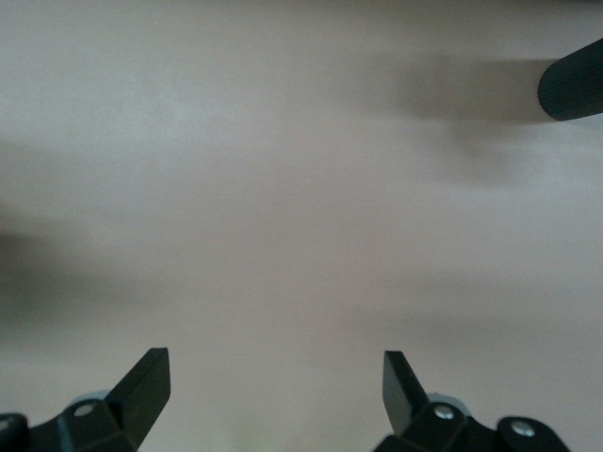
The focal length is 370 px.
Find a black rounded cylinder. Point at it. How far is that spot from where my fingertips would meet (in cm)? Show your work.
Where the fingertips would meet: pixel (279, 360), depth ≈ 16.4 cm
Black rounded cylinder: pixel (570, 87), depth ≈ 48.5 cm
Forward = object depth − fingertip depth = 48.5 − 16.4 = 32.1 cm
Right of the fingertips ≈ 36.9 cm
Down from the fingertips ≈ -24.8 cm
Straight-line distance = √(forward² + right² + down²) = √(32.1² + 36.9² + (-24.8)²) = 54.8 cm
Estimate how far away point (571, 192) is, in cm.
59.2
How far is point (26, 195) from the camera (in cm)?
62.3
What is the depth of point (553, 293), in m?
0.617
